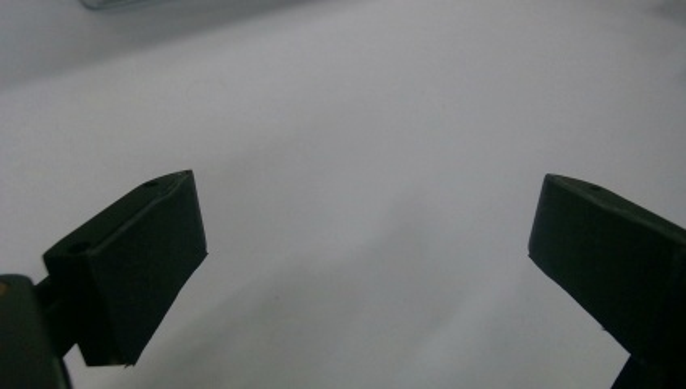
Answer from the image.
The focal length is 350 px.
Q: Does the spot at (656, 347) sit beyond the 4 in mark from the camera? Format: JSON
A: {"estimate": false}
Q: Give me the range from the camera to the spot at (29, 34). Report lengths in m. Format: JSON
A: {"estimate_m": 0.182}
